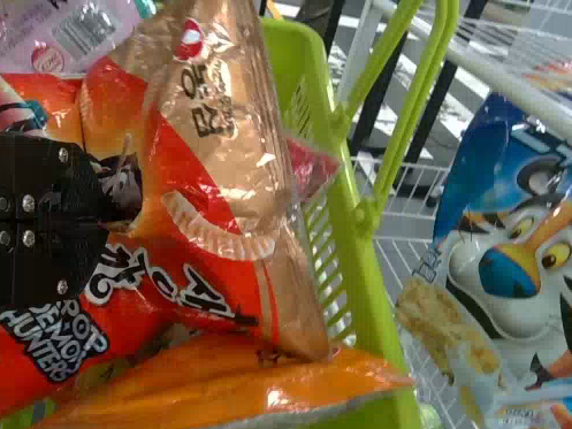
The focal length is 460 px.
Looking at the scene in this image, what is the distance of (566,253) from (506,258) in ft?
0.15

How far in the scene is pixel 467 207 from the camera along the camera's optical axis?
446mm

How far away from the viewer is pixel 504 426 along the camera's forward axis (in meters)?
0.39

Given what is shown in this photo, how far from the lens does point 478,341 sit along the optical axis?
399 mm

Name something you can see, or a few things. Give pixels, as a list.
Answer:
- red-and-tan snack bag [231, 165]

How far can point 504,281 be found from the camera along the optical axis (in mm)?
390

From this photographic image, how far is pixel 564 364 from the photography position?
34.7 cm

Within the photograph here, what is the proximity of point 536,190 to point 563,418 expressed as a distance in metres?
0.19

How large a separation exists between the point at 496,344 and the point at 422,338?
0.09 metres

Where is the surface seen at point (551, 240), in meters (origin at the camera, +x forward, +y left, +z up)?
(0.370, -0.210, -0.021)

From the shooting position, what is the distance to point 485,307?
399 mm

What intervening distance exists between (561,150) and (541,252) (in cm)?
9.1

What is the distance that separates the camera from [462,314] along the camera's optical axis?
0.42 m

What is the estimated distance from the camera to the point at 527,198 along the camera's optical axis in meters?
0.40

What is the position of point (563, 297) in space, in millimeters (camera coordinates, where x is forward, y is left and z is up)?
(353, -209, -63)
